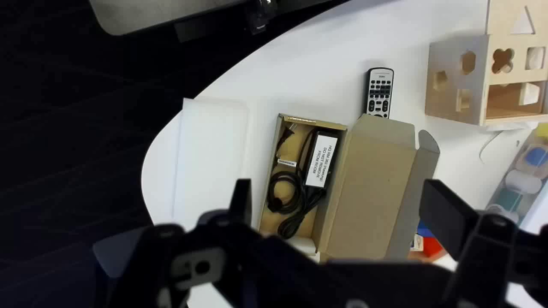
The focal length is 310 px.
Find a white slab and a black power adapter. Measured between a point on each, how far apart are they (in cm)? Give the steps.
White slab: at (211, 158), depth ≈ 58.5 cm
Black power adapter: at (321, 161), depth ≈ 58.9 cm
Difference across the image ≈ 20.5 cm
Depth difference = 58.9 - 58.5 = 0.4 cm
Straight-line distance = sqrt(difference across the image^2 + depth difference^2) = sqrt(20.5^2 + 0.4^2) = 20.5 cm
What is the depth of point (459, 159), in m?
0.680
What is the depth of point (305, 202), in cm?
61.8
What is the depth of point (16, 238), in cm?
132.3
